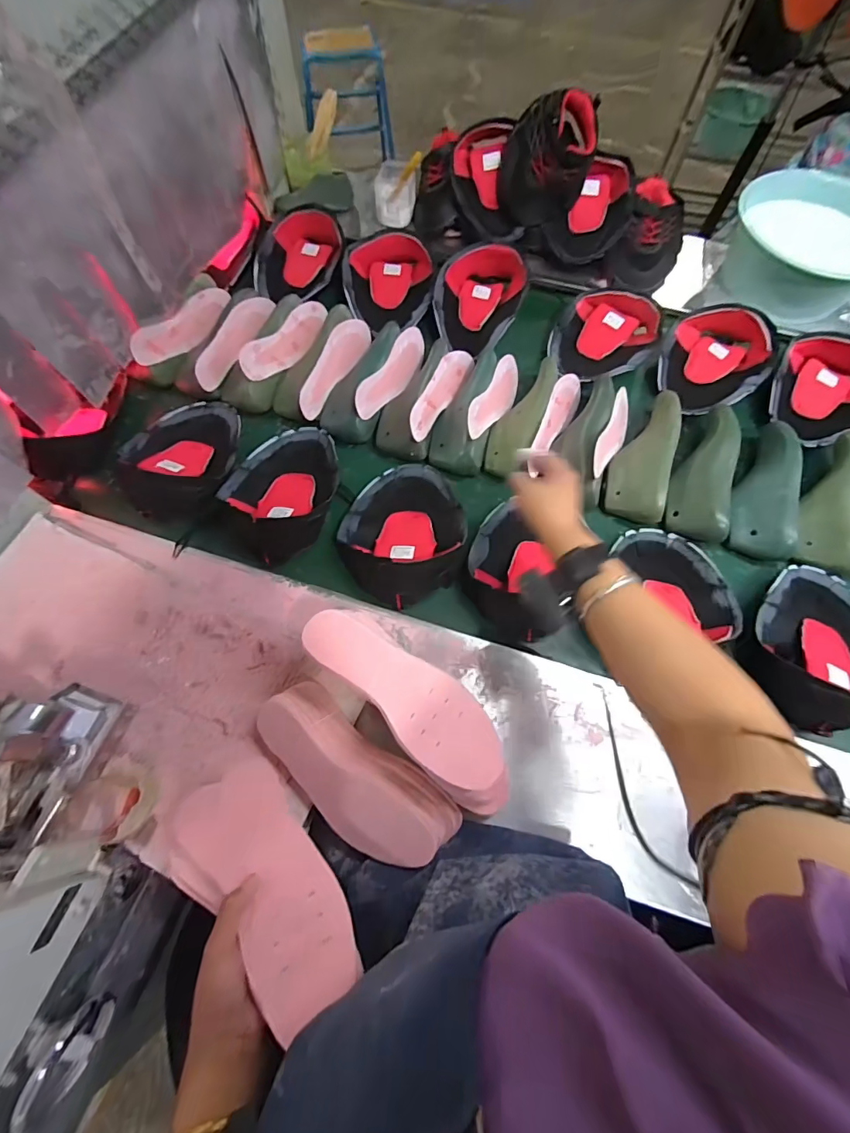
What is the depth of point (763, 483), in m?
0.671
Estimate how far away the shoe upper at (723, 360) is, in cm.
81.3
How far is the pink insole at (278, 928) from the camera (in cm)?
41.8
